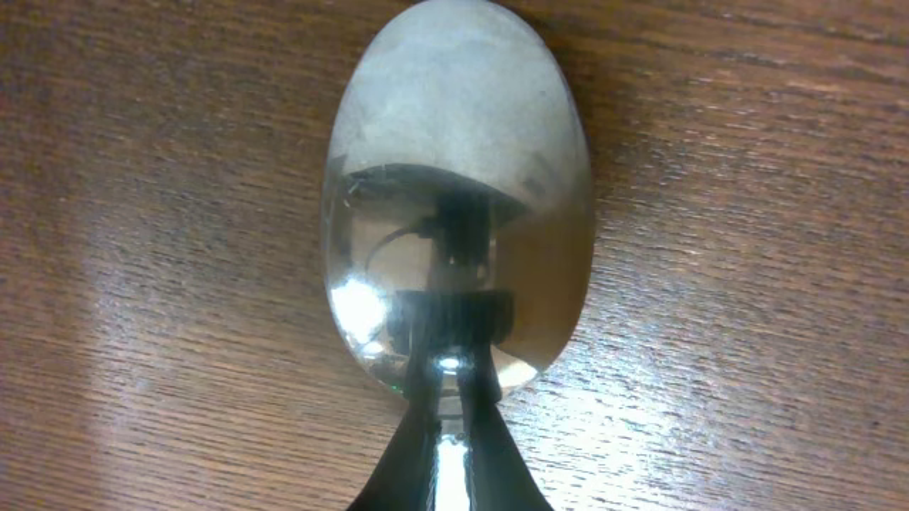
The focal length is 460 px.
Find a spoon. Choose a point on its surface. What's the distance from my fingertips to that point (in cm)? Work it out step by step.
Where the fingertips would meet: at (449, 423), depth ≈ 9.5 cm
Spoon: at (459, 210), depth ≈ 7.4 cm
Ahead = object depth − fingertip depth = 7.4 − 9.5 = -2.1 cm
Right of the fingertips ≈ 0.2 cm
Down from the fingertips ≈ -4.2 cm
Distance = √(ahead² + right² + down²) = √((-2.1)² + 0.2² + (-4.2)²) = 4.7 cm
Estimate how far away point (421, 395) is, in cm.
8.2
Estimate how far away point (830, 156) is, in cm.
7.5
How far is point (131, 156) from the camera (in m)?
0.09
